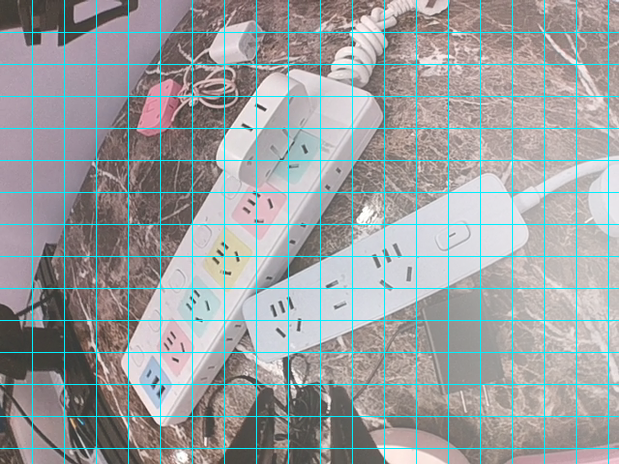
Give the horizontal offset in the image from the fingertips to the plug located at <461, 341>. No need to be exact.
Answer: right by 0.08 meters
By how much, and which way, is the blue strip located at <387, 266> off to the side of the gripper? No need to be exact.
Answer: right by 0.05 meters
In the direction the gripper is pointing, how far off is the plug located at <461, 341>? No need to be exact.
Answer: roughly 0.05 meters
